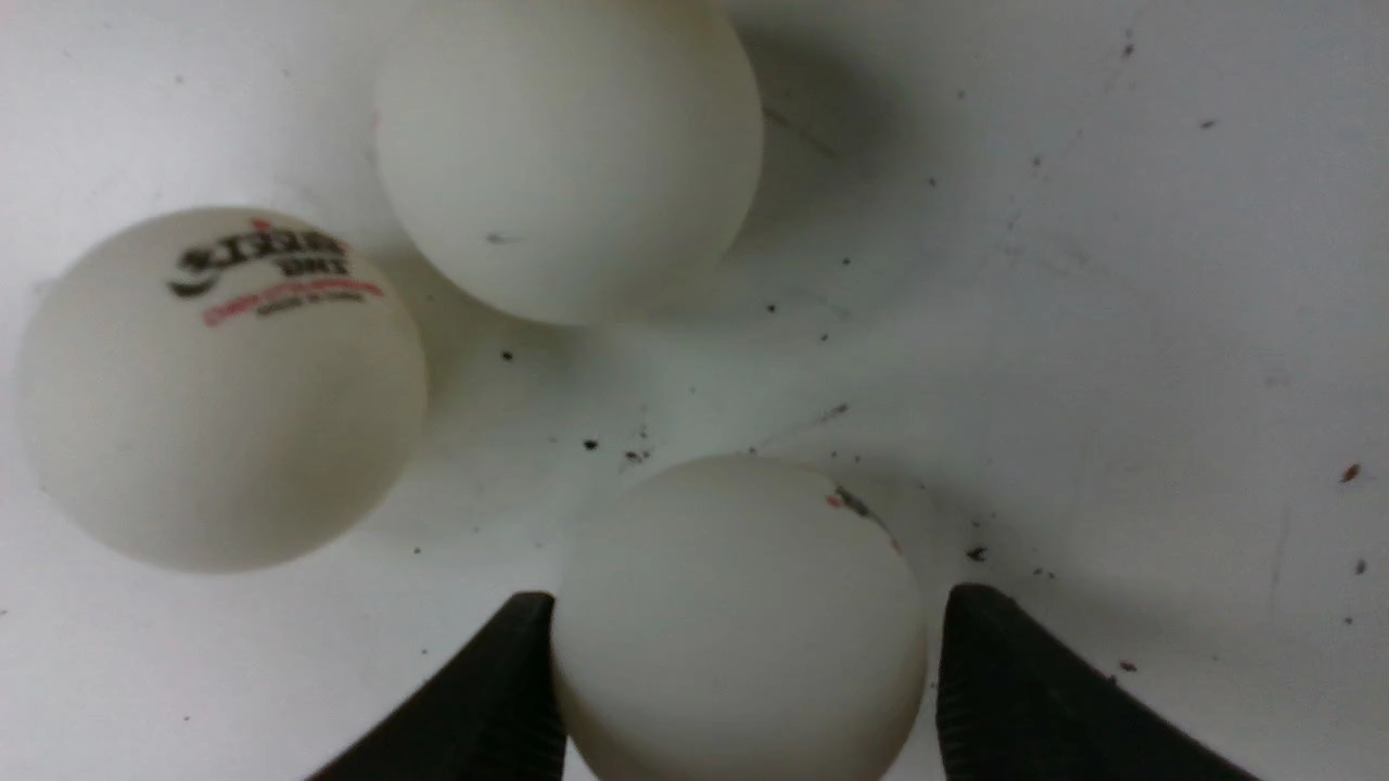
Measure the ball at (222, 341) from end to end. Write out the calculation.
True span ≈ 3.9 cm
Opposite edges: (222, 208), (222, 570)
Span in the image = 570 - 208 = 362 px
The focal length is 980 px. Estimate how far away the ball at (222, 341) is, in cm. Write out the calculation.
Distance from the camera = focal length × true span / span in the image = 980 × 3.9 / 362 = 10.6 cm
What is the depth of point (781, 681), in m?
0.091
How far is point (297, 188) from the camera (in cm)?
13.5
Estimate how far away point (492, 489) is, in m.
0.135
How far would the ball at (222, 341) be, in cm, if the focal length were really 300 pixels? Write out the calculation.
Distance from the camera = focal length × true span / span in the image = 300 × 3.9 / 362 = 3.2 cm
